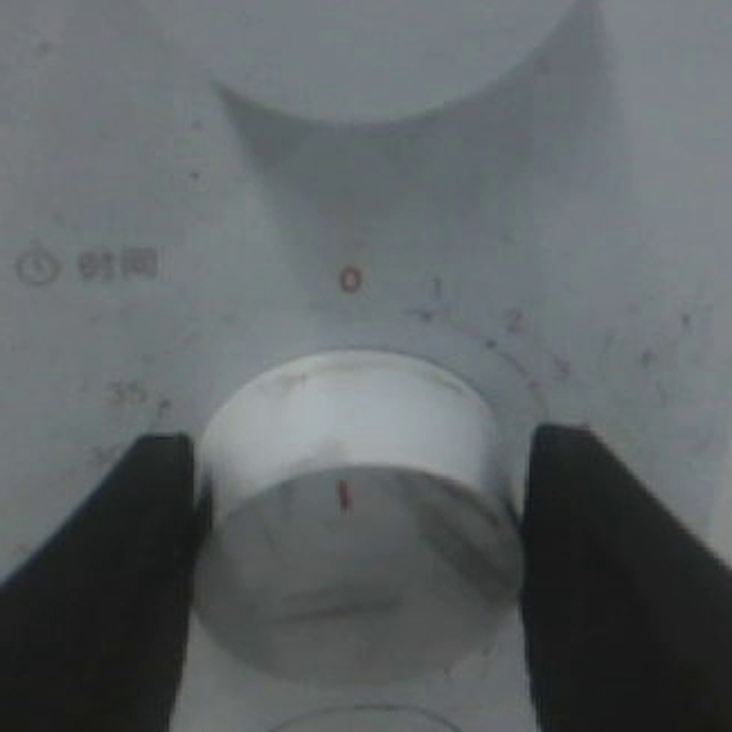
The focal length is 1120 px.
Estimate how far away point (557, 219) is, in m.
0.118
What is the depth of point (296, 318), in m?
0.123
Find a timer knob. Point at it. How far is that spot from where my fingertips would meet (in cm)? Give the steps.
Where the fingertips would meet: pixel (354, 512), depth ≈ 12.0 cm
Timer knob: pixel (356, 568), depth ≈ 11.9 cm
Forward = object depth - fingertip depth = 11.9 - 12.0 = -0.1 cm
Right of the fingertips ≈ 0.0 cm
Down from the fingertips ≈ 0.6 cm
Total distance = √(forward² + right² + down²) = √((-0.1)² + 0.0² + 0.6²) = 0.6 cm
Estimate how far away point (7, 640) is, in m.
0.077
